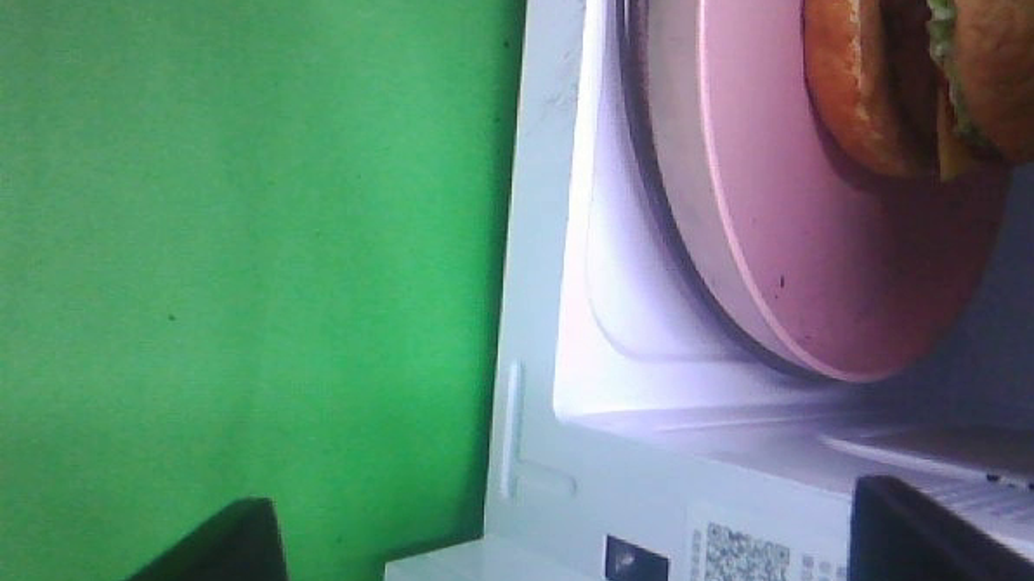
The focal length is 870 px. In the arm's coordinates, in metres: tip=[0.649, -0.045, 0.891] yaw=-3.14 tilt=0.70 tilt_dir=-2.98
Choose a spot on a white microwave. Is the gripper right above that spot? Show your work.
White microwave: at (649, 436)
Where the gripper would land: (193, 331)
Gap right in the picture ≈ 0.091 m
Gap up in the picture ≈ -0.028 m
Picture right, in the arm's axes = (cos(yaw), sin(yaw)) = (cos(-3.14), sin(-3.14)) = (-1.000, -0.002)
Picture up, in the arm's axes = (-sin(yaw), cos(yaw)) = (0.002, -1.000)
Move = gap right × picture right + gap up × picture up = 0.091 × (-1.000, -0.002) + (-0.028) × (0.002, -1.000) = (-0.091, 0.028) m
New position = tip + move = (0.649, -0.045) + (-0.091, 0.028) = (0.558, -0.017) m
Length of the move = √((-0.091)² + 0.028²) = 0.095 m
Lined up (within 0.02 m)? 0.095 ≥ 0.02, so no
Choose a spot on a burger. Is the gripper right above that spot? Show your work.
Burger: at (958, 51)
Where the gripper would land: (193, 331)
Gap right in the picture ≈ 0.180 m
Gap up in the picture ≈ 0.073 m
Picture right, in the arm's axes = (cos(yaw), sin(yaw)) = (cos(-3.14), sin(-3.14)) = (-1.000, -0.002)
Picture up, in the arm's axes = (-sin(yaw), cos(yaw)) = (0.002, -1.000)
Move = gap right × picture right + gap up × picture up = 0.180 × (-1.000, -0.002) + 0.073 × (0.002, -1.000) = (-0.180, -0.073) m
New position = tip + move = (0.649, -0.045) + (-0.180, -0.073) = (0.469, -0.118) m
Length of the move = √((-0.180)² + (-0.073)²) = 0.194 m
Lined up (within 0.02 m)? 0.194 ≥ 0.02, so no
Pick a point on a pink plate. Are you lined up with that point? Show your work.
Pink plate: at (845, 267)
Where the gripper would land: (193, 331)
Gap right in the picture ≈ 0.212 m
Gap up in the picture ≈ 0.001 m
Picture right, in the arm's axes = (cos(yaw), sin(yaw)) = (cos(-3.14), sin(-3.14)) = (-1.000, -0.002)
Picture up, in the arm's axes = (-sin(yaw), cos(yaw)) = (0.002, -1.000)
Move = gap right × picture right + gap up × picture up = 0.212 × (-1.000, -0.002) + 0.001 × (0.002, -1.000) = (-0.212, -0.001) m
New position = tip + move = (0.649, -0.045) + (-0.212, -0.001) = (0.437, -0.046) m
Length of the move = √((-0.212)² + (-0.001)²) = 0.212 m
Lined up (within 0.02 m)? 0.212 ≥ 0.02, so no
